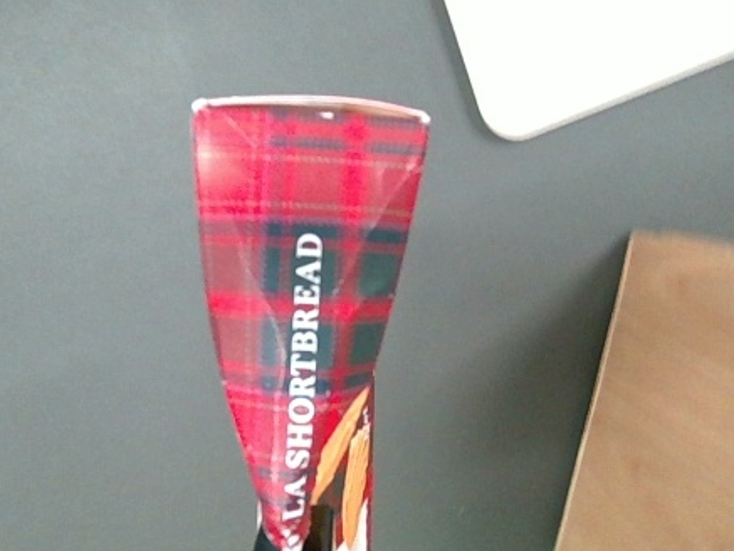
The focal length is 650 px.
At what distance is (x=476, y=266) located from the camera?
610mm

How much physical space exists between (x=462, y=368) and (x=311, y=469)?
1.724ft

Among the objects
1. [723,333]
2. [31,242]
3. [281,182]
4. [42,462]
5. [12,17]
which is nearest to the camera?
[281,182]

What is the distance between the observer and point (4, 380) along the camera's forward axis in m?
0.590

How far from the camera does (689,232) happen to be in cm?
62.2

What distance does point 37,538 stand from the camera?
0.624 m

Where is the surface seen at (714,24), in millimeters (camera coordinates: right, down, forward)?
(297, -214, 586)

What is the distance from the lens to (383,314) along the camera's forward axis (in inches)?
4.62

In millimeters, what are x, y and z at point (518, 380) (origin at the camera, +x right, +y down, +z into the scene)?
(147, 103, 635)

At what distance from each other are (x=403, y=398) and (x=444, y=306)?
3.89 inches

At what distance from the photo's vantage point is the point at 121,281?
1.911 feet

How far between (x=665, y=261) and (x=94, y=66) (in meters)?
0.503

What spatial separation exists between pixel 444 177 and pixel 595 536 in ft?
1.172

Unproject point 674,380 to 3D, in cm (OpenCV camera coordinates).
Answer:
(24.1, 8.3, 51.4)

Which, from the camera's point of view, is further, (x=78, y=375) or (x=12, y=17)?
(x=78, y=375)

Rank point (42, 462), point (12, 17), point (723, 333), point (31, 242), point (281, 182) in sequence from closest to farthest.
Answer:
point (281, 182) < point (723, 333) < point (12, 17) < point (31, 242) < point (42, 462)

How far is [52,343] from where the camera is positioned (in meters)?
0.587

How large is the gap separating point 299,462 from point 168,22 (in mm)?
517

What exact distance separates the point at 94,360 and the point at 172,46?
288 millimetres

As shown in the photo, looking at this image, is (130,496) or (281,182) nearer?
(281,182)

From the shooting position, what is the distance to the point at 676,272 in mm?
536

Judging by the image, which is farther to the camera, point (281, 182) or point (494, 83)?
point (494, 83)

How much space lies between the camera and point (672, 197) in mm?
614
